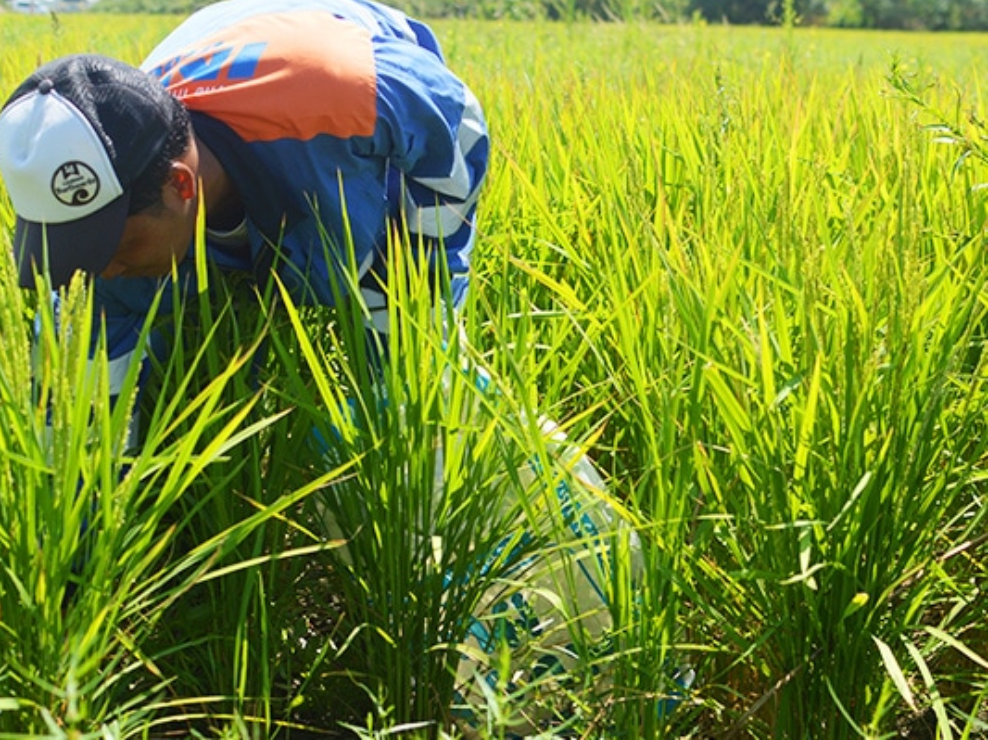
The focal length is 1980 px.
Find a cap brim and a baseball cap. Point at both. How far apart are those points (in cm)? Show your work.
Cap brim: pixel (69, 245), depth: about 202.1 cm
Baseball cap: pixel (76, 160), depth: about 198.7 cm
Offset across the image: about 8.4 cm
Depth offset = 202.1 - 198.7 = 3.4 cm
Distance = sqrt(offset across the image^2 + depth offset^2) = sqrt(8.4^2 + 3.4^2) = 9.1 cm
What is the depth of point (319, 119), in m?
2.14
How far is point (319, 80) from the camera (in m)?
2.15
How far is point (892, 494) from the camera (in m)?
1.91
